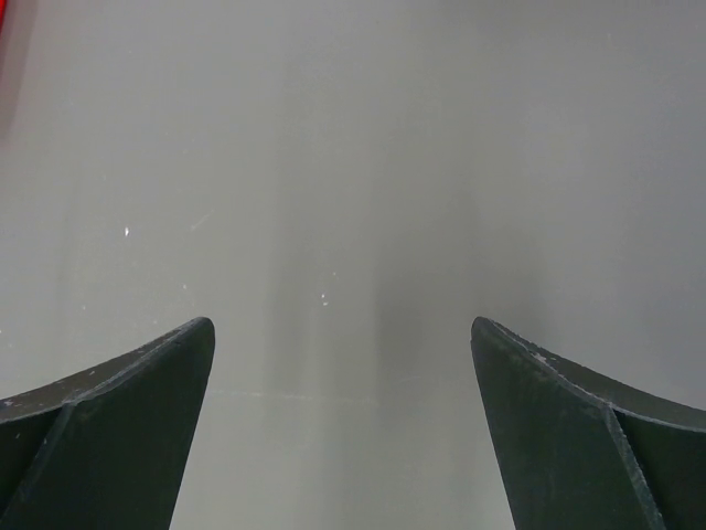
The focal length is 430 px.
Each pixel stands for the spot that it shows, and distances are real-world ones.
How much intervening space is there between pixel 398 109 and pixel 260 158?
0.331ft

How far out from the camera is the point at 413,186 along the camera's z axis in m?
0.257

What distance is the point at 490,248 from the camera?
23.5 cm

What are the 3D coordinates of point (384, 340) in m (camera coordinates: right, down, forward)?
(0.018, 0.041, 0.247)

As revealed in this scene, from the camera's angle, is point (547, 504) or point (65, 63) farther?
point (65, 63)

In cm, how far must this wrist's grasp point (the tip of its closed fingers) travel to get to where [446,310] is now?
10.4

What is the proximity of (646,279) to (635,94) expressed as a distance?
0.097m

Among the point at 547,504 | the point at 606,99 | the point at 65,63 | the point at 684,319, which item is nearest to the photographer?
the point at 547,504

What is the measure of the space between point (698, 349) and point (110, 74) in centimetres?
46.6

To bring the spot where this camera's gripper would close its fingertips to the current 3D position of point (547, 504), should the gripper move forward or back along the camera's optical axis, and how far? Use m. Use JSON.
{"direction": "back", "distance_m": 0.055}

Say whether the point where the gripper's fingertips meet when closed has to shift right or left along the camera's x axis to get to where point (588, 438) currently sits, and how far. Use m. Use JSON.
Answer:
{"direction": "right", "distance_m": 0.047}

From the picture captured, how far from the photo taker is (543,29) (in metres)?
0.246

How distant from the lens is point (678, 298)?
0.656 feet

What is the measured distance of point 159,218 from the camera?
327 mm

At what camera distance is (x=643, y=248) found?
20.9 cm

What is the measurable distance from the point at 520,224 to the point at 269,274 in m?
0.155

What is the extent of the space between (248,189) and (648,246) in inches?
9.43

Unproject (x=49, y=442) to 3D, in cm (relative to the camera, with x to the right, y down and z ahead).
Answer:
(-4.7, 2.7, 6.6)

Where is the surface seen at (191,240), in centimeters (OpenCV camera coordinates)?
(-11.7, -2.1, 31.2)

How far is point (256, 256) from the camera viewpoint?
11.35 inches

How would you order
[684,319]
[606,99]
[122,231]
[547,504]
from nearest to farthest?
[547,504] < [684,319] < [606,99] < [122,231]

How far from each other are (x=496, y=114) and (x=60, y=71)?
0.408 metres

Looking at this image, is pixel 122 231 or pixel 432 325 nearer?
pixel 432 325

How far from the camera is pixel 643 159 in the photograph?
0.216m

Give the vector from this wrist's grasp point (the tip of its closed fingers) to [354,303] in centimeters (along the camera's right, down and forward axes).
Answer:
(0.5, 0.0, 10.9)

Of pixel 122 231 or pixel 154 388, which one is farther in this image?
pixel 122 231

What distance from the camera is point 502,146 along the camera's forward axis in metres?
0.242
